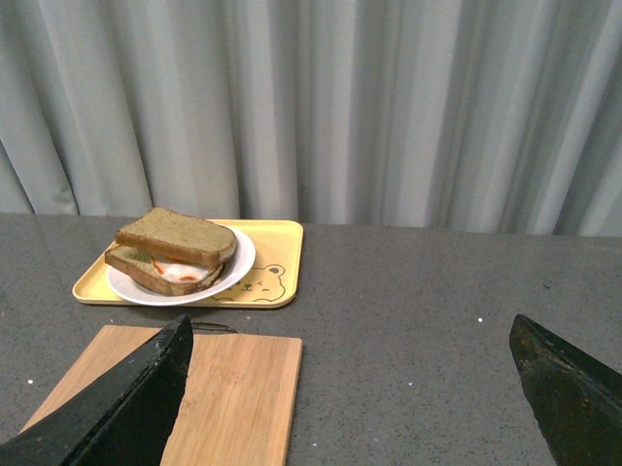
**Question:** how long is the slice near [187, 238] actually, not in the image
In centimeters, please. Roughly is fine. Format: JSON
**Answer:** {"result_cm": 15}

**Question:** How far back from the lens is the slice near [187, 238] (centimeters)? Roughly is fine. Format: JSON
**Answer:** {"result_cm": 51}

